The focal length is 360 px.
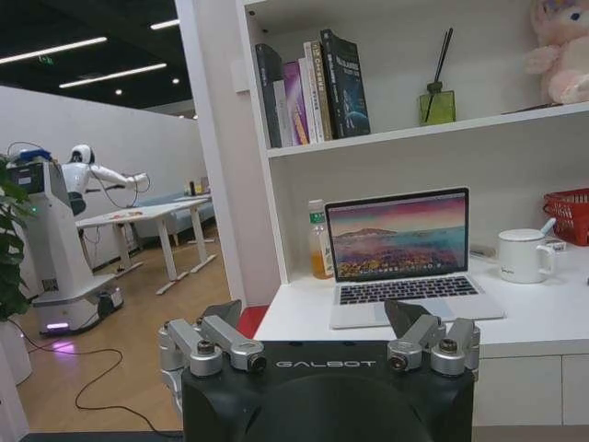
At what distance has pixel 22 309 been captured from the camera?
5.978 ft

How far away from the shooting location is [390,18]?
918 millimetres

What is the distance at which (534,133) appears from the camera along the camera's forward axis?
0.93 metres

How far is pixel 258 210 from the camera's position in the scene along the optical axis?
1.09m

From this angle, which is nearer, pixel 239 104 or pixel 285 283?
pixel 285 283

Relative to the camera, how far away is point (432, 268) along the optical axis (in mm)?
765

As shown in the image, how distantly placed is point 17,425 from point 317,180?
1.63 m

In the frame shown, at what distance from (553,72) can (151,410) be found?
1.85 m

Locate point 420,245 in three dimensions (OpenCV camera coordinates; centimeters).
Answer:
(25.5, 4.1, 74.6)

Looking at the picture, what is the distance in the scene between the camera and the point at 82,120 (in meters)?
4.11

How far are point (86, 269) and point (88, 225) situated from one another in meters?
0.92

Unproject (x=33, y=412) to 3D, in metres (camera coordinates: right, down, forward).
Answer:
(-1.242, 0.882, 1.699)

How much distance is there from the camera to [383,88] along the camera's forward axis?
0.96 meters

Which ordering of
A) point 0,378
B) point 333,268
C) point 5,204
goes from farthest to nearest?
point 5,204 → point 0,378 → point 333,268

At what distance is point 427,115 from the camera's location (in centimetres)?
93.1

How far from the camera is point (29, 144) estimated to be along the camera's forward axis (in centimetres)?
321.8

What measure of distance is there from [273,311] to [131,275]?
350.2 centimetres

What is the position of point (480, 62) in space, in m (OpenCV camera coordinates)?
(0.470, -0.416, 0.915)

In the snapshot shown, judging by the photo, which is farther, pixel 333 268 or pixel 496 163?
pixel 496 163

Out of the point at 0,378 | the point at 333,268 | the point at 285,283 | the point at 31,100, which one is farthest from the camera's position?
the point at 31,100

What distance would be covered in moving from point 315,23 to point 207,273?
9.386 ft

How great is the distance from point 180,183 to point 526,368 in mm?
5814

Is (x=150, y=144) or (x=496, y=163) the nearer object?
(x=496, y=163)
